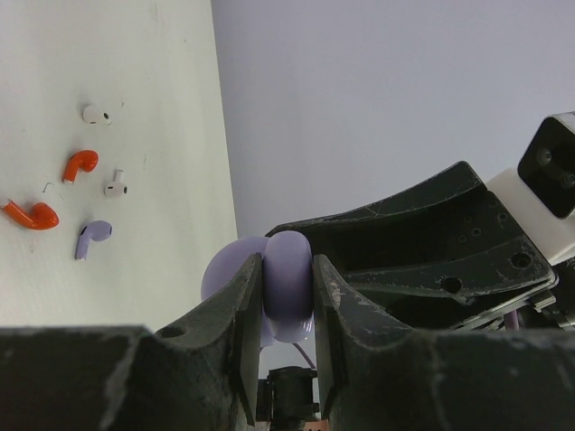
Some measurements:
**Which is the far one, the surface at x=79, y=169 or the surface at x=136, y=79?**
the surface at x=136, y=79

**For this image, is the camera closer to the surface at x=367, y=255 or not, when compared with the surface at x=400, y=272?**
no

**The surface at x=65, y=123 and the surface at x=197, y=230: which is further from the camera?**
the surface at x=197, y=230

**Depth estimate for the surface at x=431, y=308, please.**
about 17.4 cm

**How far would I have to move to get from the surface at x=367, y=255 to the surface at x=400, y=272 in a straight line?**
about 3.9 cm

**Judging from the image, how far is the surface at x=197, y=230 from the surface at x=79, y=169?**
about 25.4 cm

